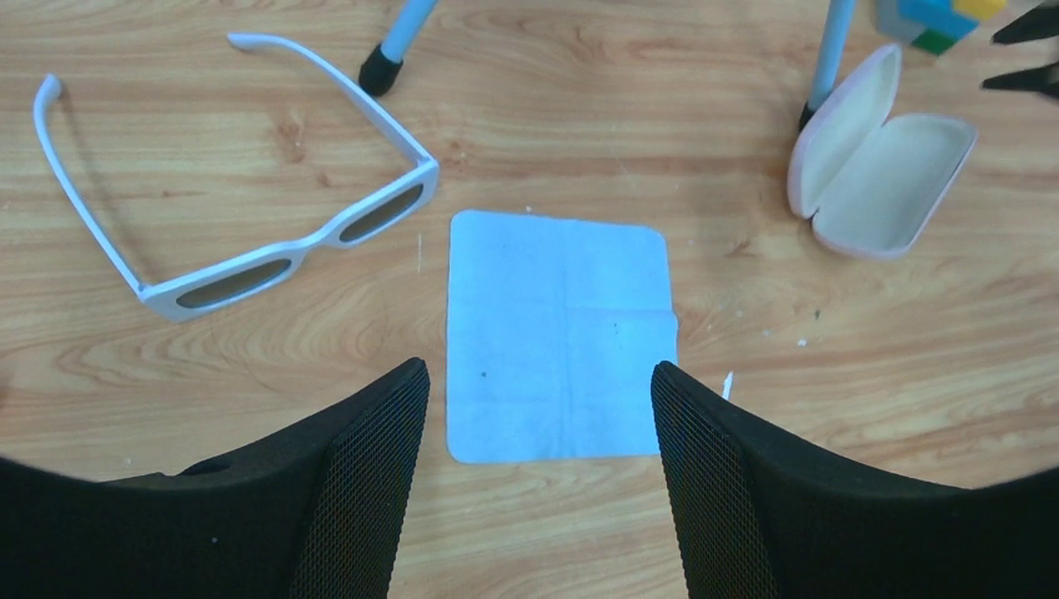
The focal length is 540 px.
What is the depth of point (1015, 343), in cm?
39.3
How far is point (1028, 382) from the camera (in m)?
0.39
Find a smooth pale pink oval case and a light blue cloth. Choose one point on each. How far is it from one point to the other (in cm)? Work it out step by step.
Smooth pale pink oval case: pixel (877, 167), depth ≈ 40.1 cm
Light blue cloth: pixel (561, 298), depth ≈ 31.2 cm
Gap across the image ≈ 26.1 cm
Depth gap = 40.1 - 31.2 = 8.9 cm
Total distance = √(gap across the image² + depth gap²) = √(26.1² + 8.9²) = 27.6 cm
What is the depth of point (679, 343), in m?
0.32
